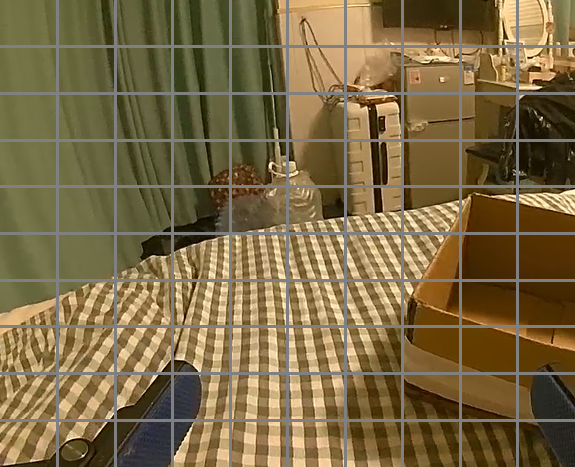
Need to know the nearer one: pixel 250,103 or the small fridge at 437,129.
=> the small fridge at 437,129
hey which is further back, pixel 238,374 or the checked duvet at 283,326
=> the checked duvet at 283,326
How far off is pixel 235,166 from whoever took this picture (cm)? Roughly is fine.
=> 241 cm
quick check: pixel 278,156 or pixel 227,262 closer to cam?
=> pixel 227,262
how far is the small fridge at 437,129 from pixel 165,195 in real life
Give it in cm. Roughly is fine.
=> 159 cm
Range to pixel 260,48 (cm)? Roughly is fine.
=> 215 cm
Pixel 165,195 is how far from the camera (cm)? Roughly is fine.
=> 236 cm
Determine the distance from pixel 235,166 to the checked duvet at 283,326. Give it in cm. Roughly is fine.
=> 207 cm
